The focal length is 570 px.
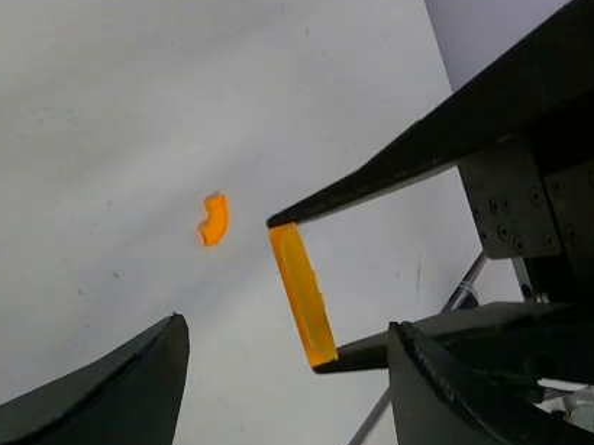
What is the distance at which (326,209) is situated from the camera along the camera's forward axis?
185mm

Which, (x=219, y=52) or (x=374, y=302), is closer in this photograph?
(x=219, y=52)

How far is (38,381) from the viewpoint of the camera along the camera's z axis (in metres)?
0.340

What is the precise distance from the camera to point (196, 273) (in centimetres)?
43.7

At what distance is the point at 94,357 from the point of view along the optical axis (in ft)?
1.207

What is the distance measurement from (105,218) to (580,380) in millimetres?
320

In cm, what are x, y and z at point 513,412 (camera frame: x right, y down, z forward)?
(3.3, 2.9, 8.3)

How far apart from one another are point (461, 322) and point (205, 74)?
342 millimetres

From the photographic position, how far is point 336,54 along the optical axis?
1.981 ft

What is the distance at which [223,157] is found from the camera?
472 millimetres

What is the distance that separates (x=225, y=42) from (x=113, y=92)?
123 mm

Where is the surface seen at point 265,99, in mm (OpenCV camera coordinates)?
(-28, -109, 515)

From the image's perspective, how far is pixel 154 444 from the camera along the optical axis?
0.117 meters

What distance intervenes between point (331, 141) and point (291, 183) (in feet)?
0.257

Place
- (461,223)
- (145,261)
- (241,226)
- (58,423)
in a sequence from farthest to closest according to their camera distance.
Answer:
(461,223), (241,226), (145,261), (58,423)

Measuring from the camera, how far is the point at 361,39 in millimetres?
640

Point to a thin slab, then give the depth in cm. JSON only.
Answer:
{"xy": [303, 294], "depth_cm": 17.5}

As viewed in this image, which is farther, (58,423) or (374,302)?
(374,302)
